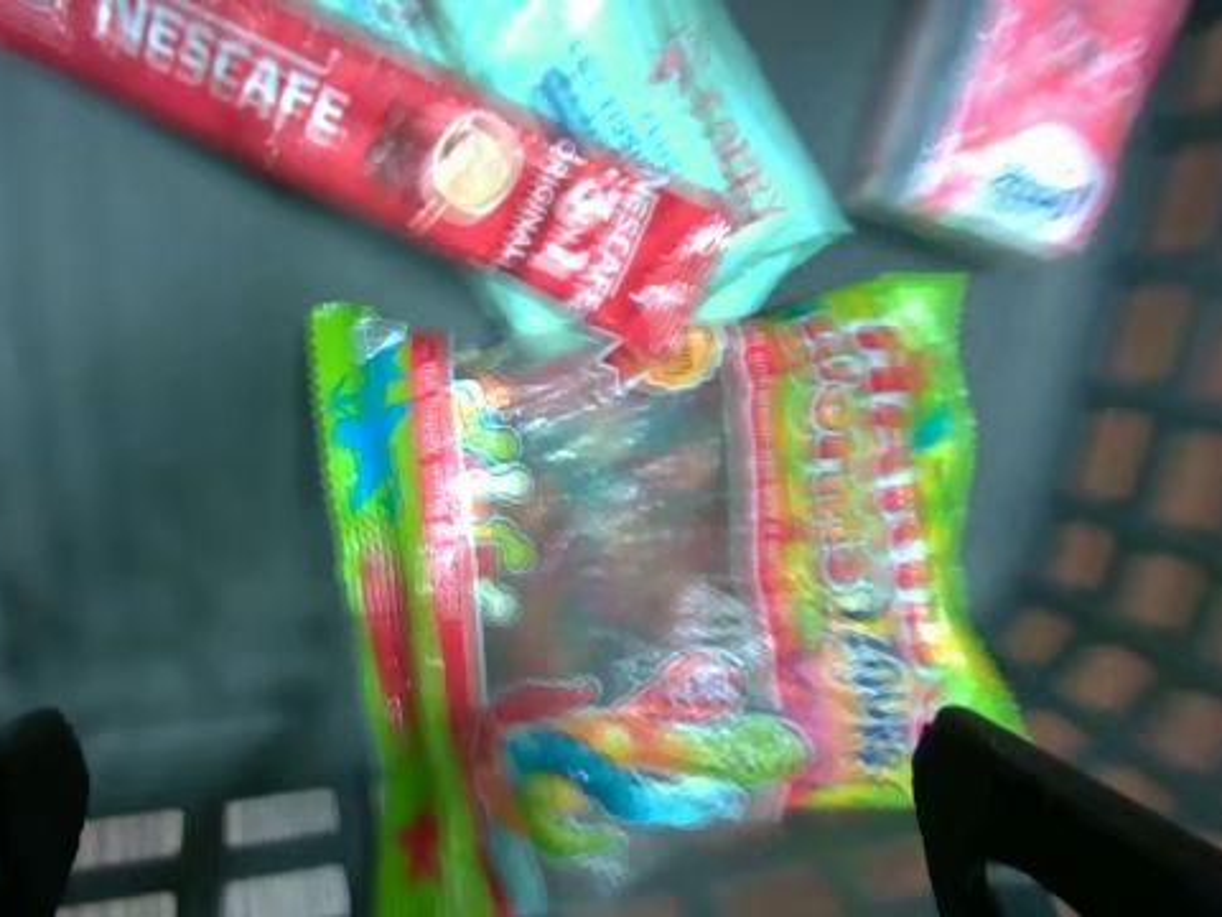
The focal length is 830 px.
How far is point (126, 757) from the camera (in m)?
0.20
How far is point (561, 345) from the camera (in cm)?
17.6
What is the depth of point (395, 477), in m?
0.17
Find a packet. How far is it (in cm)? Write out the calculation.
Position in the image: (1024, 72)
Edge pixels: (901, 64), (1127, 142)
Size in the image = √((1127 - 901)² + (142 - 64)²) = 239 px
Real size ≈ 5.8 cm
Distance from the camera = focal length · real size / size in the image = 830 · 5.8 / 239 = 20.1 cm
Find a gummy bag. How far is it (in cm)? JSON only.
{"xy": [696, 650], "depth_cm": 18.2}
